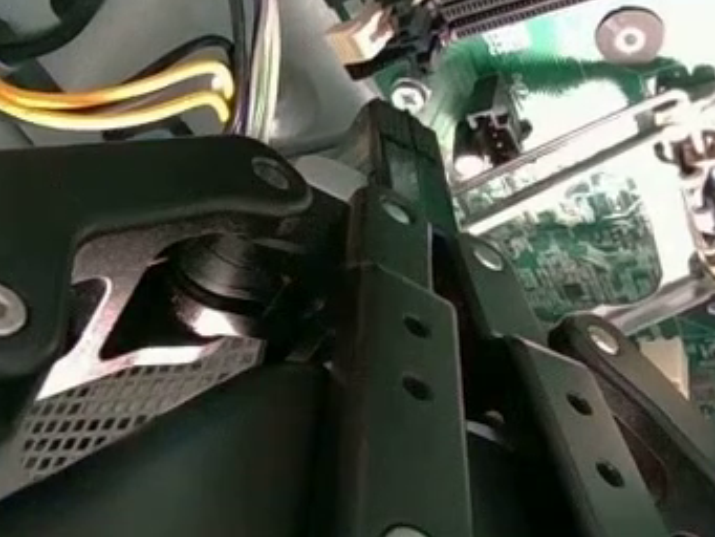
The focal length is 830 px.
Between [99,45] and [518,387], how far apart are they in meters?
0.139

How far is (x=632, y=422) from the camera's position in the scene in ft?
0.374

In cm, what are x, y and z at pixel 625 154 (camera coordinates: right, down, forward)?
(4.9, -2.1, 15.2)

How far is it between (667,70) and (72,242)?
0.114 m

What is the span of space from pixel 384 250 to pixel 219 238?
22 mm

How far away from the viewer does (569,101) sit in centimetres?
16.0

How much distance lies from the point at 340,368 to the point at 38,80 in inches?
5.88

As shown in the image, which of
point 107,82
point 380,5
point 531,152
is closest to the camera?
point 380,5

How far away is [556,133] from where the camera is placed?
16.7 centimetres

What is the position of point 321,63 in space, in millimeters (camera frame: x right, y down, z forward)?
(-8, -45, 178)

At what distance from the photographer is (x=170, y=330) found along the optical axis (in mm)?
113

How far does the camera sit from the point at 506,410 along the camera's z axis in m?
0.101

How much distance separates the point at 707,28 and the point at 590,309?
3.14 inches

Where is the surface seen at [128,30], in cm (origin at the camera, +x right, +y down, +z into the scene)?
(-5.3, -5.5, 18.7)

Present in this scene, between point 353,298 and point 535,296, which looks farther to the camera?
point 535,296

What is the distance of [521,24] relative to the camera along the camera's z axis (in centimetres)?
14.9

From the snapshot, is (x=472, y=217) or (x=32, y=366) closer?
(x=32, y=366)

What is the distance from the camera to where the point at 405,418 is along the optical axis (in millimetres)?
81

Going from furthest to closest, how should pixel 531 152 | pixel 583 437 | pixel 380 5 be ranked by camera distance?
1. pixel 531 152
2. pixel 380 5
3. pixel 583 437

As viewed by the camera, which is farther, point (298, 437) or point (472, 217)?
point (472, 217)

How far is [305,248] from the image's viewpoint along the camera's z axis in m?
0.115

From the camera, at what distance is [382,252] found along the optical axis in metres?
0.109
